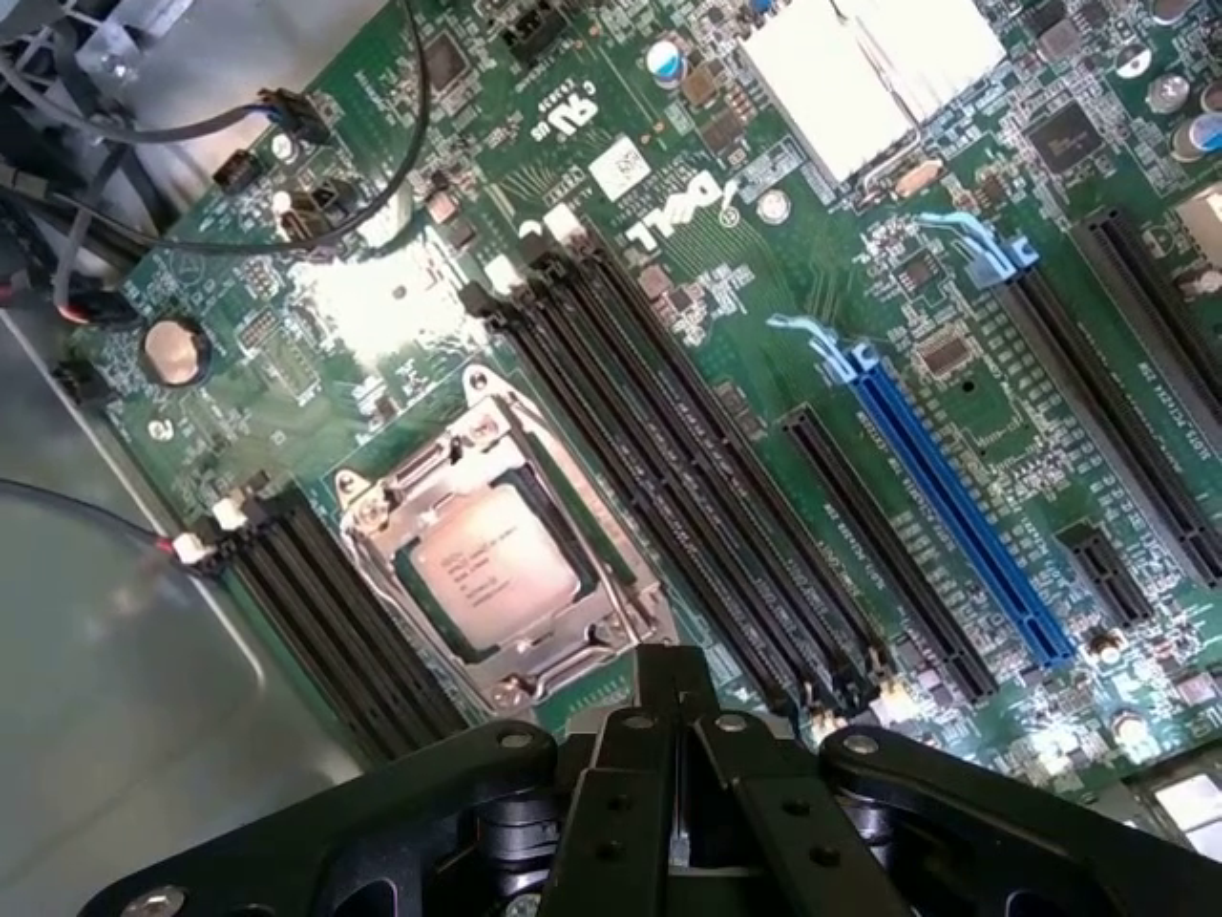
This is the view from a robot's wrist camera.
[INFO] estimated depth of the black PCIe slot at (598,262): 0.199 m
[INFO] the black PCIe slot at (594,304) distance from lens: 0.203 m
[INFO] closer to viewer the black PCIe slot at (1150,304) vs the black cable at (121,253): the black PCIe slot
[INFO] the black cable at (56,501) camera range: 0.222 m
